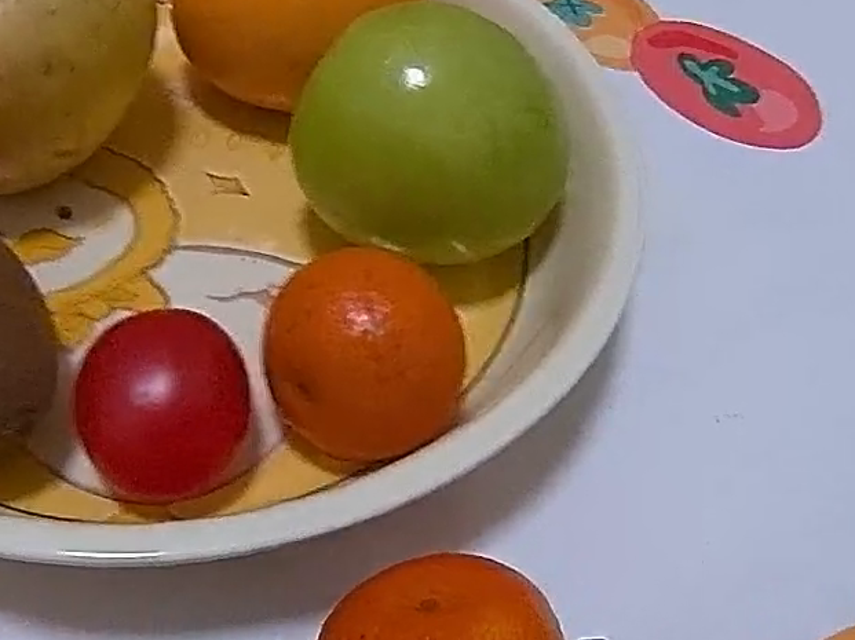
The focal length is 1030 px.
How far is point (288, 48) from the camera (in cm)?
21.5
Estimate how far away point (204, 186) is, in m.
0.226
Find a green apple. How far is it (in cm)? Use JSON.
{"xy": [430, 136], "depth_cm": 18.4}
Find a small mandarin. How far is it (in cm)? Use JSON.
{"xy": [365, 350], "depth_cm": 17.0}
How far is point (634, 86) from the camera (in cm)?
28.3
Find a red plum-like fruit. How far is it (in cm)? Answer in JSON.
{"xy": [161, 405], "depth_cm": 16.5}
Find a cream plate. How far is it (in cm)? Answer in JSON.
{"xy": [131, 549], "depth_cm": 14.4}
